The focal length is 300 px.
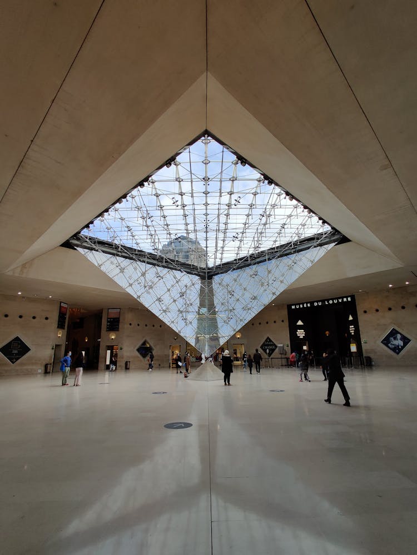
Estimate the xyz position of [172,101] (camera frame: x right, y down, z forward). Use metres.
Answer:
(-0.75, -3.64, 6.10)

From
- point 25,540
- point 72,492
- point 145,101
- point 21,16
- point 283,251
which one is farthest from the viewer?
point 283,251

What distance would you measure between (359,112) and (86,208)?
8673 mm

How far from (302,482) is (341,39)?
5.84 meters

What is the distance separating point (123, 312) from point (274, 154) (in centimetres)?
2232

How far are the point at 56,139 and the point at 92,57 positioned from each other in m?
1.95

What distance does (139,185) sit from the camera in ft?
40.1

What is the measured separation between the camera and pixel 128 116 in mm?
5840

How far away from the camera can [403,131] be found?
582 cm

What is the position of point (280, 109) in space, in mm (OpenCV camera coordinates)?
(1414, -3303, 5797)

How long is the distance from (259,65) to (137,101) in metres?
2.31

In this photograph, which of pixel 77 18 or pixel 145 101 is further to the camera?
pixel 145 101

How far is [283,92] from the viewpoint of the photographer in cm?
540

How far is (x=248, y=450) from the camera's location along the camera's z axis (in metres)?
3.83

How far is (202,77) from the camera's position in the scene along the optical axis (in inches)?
232

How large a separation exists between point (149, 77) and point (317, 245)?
15.4 metres

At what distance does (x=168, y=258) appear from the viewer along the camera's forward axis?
2102 cm

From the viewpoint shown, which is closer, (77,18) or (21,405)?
(77,18)

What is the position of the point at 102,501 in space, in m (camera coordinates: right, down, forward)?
(-0.93, 1.97, 2.59)

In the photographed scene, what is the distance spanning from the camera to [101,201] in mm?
10539

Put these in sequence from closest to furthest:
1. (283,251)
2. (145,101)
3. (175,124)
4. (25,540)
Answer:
(25,540), (145,101), (175,124), (283,251)

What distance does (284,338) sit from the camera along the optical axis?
91.7 feet

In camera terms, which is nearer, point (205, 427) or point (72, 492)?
point (72, 492)
